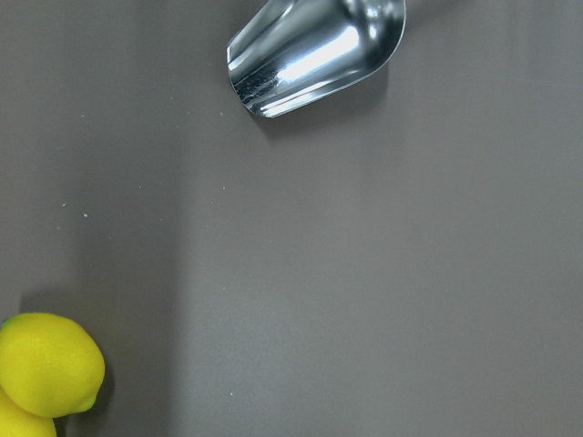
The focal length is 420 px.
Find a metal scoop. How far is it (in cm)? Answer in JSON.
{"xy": [313, 56], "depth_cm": 34.1}
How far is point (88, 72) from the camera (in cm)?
35.2
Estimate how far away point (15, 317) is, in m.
0.325
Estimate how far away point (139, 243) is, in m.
0.362
